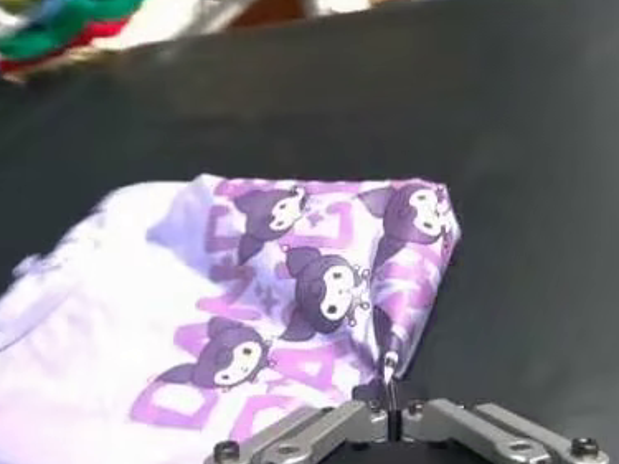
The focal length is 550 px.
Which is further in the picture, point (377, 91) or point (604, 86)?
point (377, 91)

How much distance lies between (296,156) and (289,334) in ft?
0.765

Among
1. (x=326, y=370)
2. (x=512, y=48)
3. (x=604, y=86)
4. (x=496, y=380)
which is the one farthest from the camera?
(x=512, y=48)

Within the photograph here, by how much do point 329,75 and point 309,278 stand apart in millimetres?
352

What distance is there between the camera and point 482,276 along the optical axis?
0.898ft

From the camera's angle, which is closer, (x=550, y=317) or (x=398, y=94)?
(x=550, y=317)

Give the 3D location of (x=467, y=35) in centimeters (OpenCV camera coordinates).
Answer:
(14.6, -17.9, 49.3)

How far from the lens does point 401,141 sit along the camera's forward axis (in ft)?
1.336

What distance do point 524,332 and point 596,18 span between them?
1.011 feet

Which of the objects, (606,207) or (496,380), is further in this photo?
(606,207)

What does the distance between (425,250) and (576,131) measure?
0.496 ft

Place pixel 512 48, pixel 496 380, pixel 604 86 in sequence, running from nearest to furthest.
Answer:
1. pixel 496 380
2. pixel 604 86
3. pixel 512 48

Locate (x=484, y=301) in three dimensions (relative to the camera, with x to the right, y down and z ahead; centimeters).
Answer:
(8.7, 3.4, 26.1)

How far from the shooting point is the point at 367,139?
1.419ft

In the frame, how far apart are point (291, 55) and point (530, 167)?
0.400 metres

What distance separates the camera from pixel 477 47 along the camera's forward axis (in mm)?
467

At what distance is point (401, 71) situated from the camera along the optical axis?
49.4cm

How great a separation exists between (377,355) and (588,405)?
0.302 feet

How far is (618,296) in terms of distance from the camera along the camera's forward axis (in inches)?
9.05

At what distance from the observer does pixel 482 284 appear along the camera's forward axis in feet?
0.886

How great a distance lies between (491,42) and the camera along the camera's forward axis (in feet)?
1.521

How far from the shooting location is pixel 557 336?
229 mm

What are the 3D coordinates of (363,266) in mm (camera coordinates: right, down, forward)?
(26, 17, 257)
